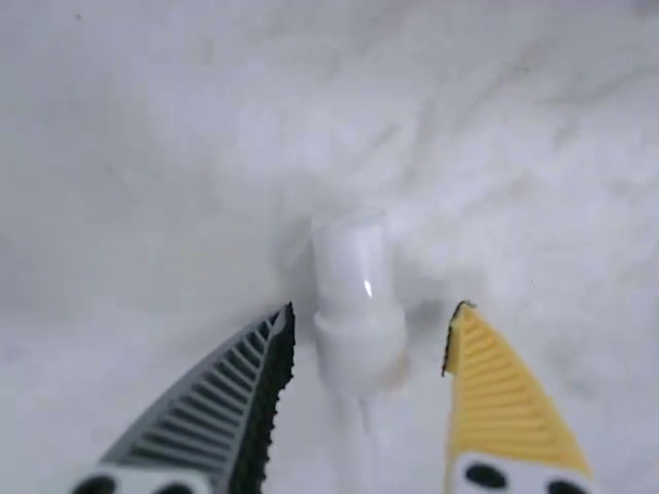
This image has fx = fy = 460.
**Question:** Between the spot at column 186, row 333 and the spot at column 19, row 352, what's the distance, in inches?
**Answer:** Close to 1.8 inches.

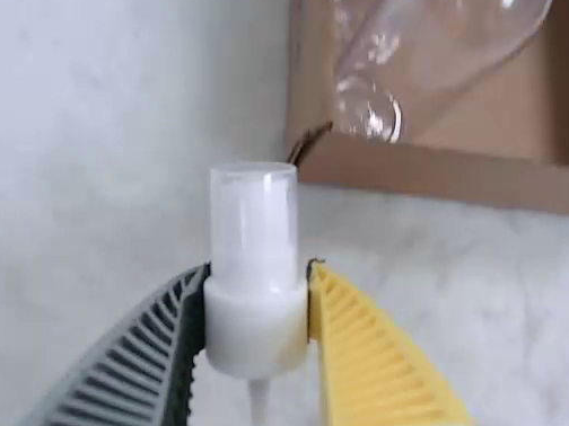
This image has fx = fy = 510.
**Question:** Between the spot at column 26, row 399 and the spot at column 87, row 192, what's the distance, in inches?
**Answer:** Close to 2.8 inches.

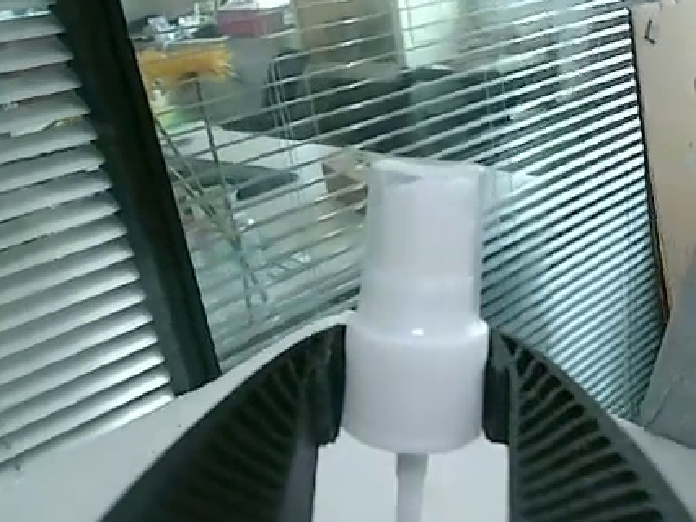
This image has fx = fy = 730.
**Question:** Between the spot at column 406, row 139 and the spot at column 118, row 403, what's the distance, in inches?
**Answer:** Close to 16.9 inches.

